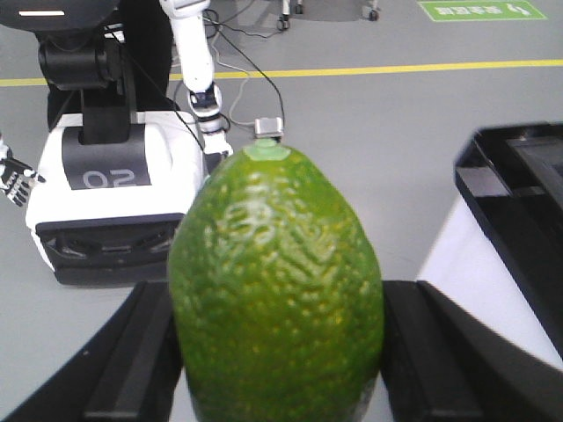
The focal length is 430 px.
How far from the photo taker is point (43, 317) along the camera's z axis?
4.203ft

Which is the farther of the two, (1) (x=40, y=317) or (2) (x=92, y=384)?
(1) (x=40, y=317)

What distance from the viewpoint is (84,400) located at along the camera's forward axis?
0.076 m

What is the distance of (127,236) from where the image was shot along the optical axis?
122.4 centimetres

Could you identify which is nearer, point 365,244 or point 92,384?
point 92,384

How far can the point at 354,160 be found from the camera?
183.8 cm

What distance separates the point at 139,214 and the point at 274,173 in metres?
1.166

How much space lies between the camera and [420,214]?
163.9 centimetres

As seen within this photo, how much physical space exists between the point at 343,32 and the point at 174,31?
1.919 meters

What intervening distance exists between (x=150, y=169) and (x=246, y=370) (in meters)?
1.158

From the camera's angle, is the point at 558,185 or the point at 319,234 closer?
the point at 319,234

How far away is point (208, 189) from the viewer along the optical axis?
0.342 feet

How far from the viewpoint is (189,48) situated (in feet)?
3.223

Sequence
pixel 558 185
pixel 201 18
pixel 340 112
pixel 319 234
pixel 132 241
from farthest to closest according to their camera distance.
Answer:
pixel 340 112
pixel 132 241
pixel 201 18
pixel 558 185
pixel 319 234

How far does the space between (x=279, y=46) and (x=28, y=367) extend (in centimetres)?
200.3

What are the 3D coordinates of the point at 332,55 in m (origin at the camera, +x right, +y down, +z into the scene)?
(0.296, -0.793, 2.458)

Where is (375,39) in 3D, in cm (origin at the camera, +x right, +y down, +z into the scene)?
(57.4, -94.6, 262.7)

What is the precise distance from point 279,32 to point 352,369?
274.7cm

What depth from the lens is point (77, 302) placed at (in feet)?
4.313

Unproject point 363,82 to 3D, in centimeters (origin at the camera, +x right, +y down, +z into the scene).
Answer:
(43.9, -59.7, 227.6)

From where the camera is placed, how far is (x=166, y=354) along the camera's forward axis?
97 millimetres

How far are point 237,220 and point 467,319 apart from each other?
5.4cm

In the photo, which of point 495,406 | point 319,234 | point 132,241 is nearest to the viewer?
point 495,406
